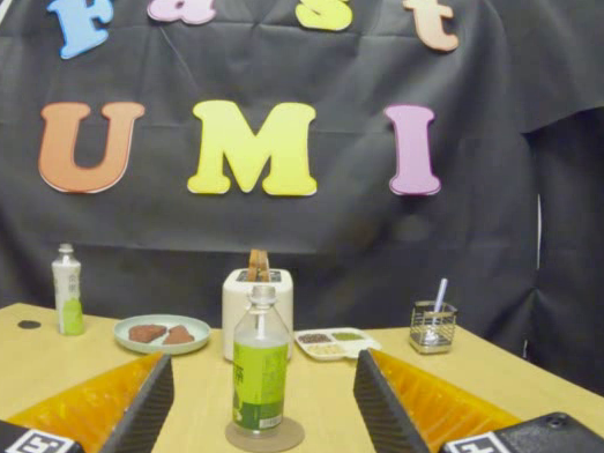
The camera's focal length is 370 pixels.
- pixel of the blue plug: Not visible
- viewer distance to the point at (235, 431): 35.0 centimetres
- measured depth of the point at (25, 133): 79.4 centimetres
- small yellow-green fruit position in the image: Not in view
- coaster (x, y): (265, 436)
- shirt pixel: No shirt in this image
